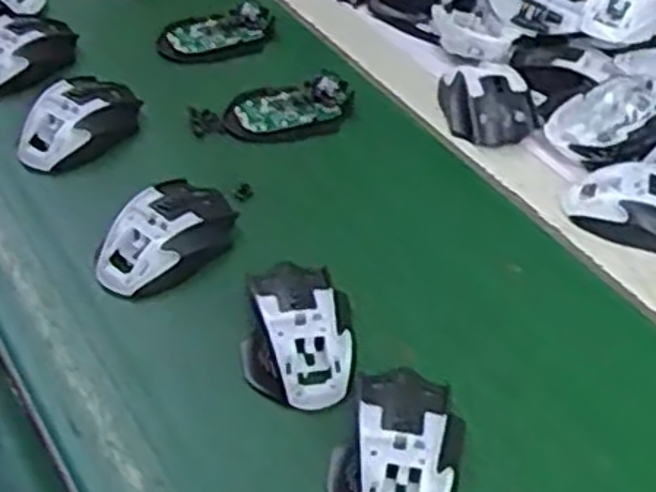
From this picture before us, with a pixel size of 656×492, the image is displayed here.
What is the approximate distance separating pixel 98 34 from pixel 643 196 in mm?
534

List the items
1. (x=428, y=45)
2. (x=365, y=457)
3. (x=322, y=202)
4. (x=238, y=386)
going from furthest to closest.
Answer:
1. (x=428, y=45)
2. (x=322, y=202)
3. (x=238, y=386)
4. (x=365, y=457)

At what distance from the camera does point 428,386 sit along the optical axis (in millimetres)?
573

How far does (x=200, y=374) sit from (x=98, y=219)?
0.156m

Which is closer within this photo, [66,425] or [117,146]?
[66,425]

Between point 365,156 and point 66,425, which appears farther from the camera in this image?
point 365,156

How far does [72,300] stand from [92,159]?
16.1cm

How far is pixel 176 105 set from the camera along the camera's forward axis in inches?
30.81

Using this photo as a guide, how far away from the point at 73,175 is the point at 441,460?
39.1cm

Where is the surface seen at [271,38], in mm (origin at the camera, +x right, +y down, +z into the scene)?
(-56, -202, 861)

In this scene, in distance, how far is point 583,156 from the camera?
29.63 inches

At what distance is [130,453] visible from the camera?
21.20 inches

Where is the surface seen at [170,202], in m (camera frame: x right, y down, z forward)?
(-0.119, -0.033, 0.656)

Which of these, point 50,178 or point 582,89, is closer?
point 50,178

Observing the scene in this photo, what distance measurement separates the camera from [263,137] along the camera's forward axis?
772mm

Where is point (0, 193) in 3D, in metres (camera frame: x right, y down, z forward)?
(-0.265, -0.043, 0.699)

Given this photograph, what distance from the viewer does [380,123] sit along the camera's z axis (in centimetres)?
78.8

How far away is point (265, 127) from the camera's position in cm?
77.3

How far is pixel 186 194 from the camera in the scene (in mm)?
668

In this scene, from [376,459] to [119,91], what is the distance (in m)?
0.417

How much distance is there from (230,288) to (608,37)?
42.2 centimetres

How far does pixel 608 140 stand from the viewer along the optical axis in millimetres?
753

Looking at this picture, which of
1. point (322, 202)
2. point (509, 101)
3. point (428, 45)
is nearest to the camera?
point (322, 202)
